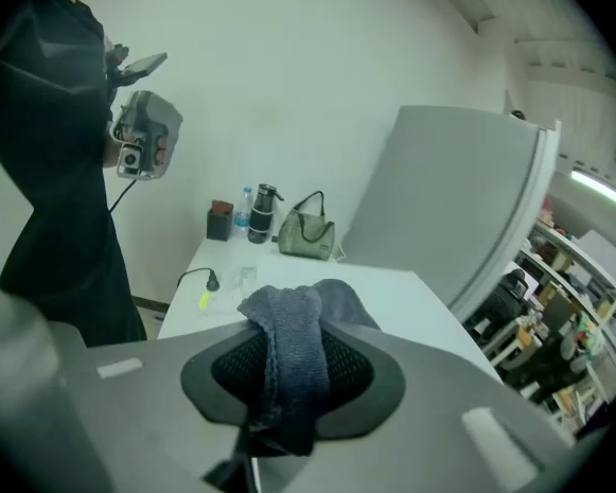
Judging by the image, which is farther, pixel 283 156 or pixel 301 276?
pixel 283 156

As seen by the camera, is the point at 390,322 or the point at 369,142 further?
the point at 369,142

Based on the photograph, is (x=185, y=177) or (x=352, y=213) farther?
(x=352, y=213)

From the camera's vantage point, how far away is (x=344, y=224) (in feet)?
2.548

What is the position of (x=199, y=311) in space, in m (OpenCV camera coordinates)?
(-0.263, 0.162, 0.332)

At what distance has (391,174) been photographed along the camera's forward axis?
1.708 ft

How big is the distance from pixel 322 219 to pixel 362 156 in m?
0.337

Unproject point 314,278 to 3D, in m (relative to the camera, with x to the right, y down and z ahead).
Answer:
(0.007, 0.037, 0.184)

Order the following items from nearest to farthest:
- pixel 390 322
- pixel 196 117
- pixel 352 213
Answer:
pixel 390 322, pixel 196 117, pixel 352 213

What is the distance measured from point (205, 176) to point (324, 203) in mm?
523

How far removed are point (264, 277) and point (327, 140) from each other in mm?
628

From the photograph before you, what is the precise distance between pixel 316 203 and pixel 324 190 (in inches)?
2.65

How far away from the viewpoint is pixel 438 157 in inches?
14.59

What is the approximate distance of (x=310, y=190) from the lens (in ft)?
2.188

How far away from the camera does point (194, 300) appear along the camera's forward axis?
0.349 m

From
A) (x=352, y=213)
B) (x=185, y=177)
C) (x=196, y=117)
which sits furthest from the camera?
(x=352, y=213)

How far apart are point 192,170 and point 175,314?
0.539m

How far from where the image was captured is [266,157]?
564 millimetres

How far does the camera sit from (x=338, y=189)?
0.691 meters

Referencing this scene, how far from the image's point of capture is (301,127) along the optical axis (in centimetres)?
53.0

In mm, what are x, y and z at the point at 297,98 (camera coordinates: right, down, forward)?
(-31, -549, 464)

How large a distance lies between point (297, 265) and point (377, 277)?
125 mm

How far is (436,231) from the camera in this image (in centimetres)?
39.2
